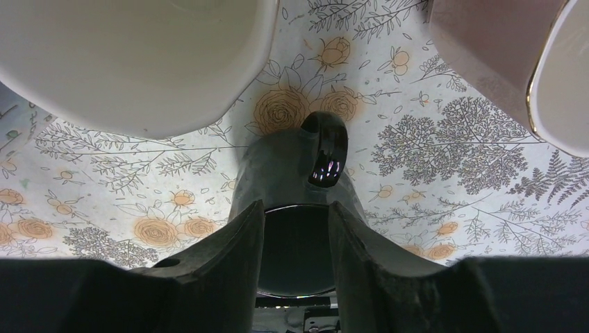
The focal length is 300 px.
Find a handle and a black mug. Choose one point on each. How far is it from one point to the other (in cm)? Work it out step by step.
Handle: pixel (321, 123), depth ≈ 15.5 cm
Black mug: pixel (293, 176), depth ≈ 17.1 cm
Gap in the image plane ≈ 3.2 cm
Depth gap = 17.1 - 15.5 = 1.6 cm
Straight-line distance = sqrt(gap in the image plane^2 + depth gap^2) = sqrt(3.2^2 + 1.6^2) = 3.6 cm
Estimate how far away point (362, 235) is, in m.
0.096
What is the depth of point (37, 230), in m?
0.272
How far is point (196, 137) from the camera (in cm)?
22.4
